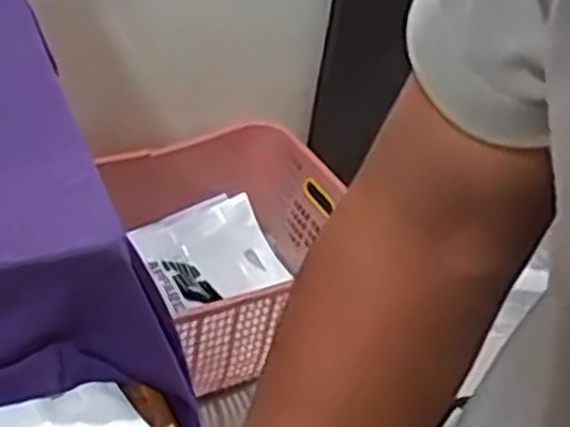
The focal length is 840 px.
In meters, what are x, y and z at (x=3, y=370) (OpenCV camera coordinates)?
(-0.200, 0.112, 0.579)

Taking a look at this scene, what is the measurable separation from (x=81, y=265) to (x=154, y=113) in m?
1.020

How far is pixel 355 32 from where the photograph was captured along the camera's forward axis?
1.537m

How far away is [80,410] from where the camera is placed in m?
0.588

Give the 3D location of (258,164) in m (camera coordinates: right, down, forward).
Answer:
(-0.056, -0.099, 1.712)

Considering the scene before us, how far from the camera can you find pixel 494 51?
0.309 m

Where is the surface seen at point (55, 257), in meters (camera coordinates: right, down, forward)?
(-0.160, 0.030, 0.570)

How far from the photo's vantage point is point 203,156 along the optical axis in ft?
5.332

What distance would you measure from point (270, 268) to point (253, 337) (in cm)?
29.2

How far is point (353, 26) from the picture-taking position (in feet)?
5.015

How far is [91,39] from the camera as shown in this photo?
169.2cm

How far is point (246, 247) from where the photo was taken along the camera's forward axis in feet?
5.504

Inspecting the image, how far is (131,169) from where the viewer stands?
5.019 ft

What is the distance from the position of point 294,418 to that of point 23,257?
0.877 feet

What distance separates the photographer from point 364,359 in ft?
1.212

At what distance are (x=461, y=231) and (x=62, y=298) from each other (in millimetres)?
323
